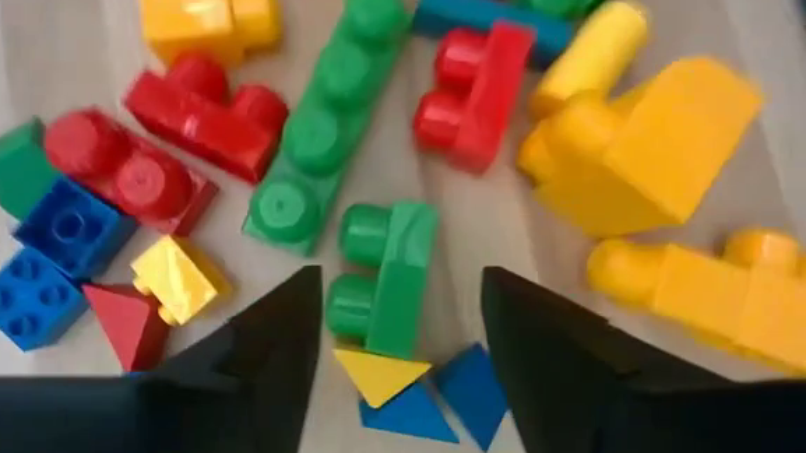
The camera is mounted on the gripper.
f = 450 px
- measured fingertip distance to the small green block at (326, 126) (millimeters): 100
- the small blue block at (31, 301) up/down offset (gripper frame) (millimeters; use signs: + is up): -41
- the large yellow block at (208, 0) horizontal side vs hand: left
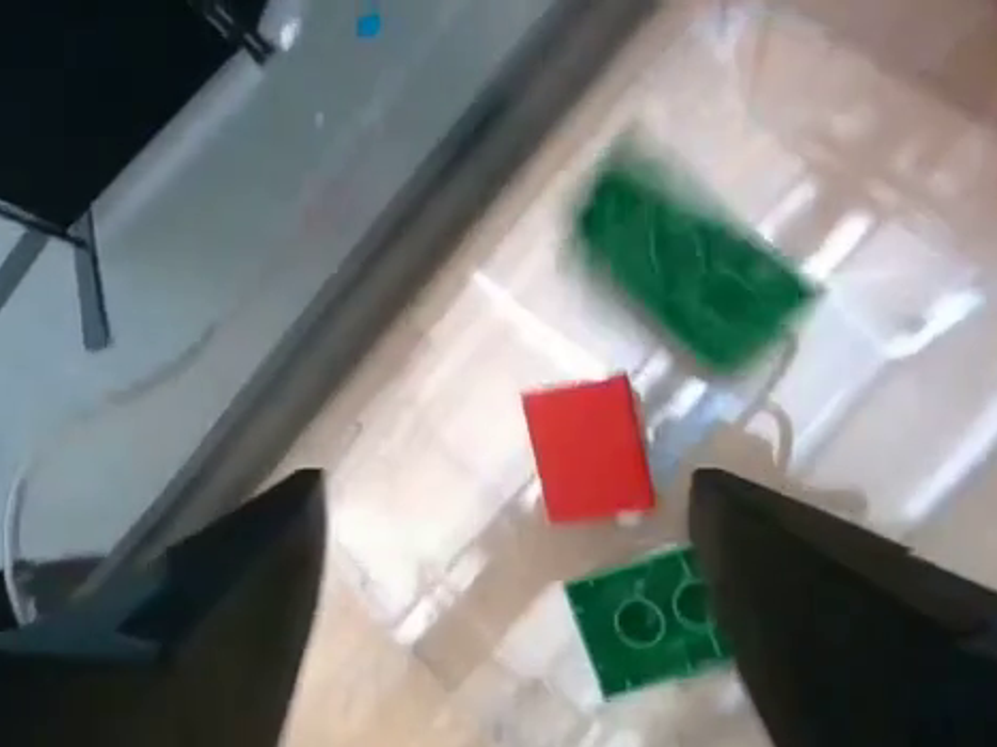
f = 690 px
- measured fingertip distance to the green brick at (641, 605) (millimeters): 89
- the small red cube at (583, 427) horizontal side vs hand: right
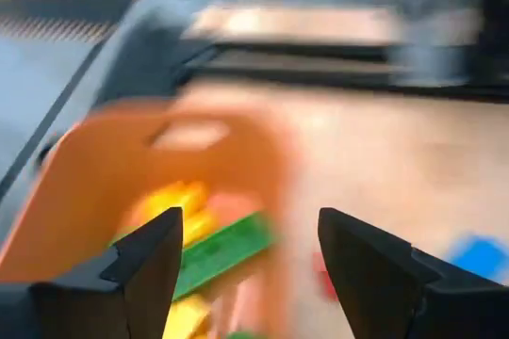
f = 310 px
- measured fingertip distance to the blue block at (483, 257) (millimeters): 243
